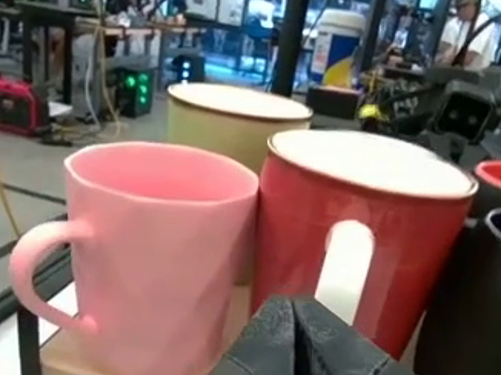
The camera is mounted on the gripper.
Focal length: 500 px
With pixel x growing to the right, is the x of the red mug at pixel (364, 197) minus the x of the smooth pink ceramic mug at pixel (155, 232) positive or negative? -> positive
Should the camera pan right to bring the red mug at pixel (364, 197) to the centre of the shot? -> yes
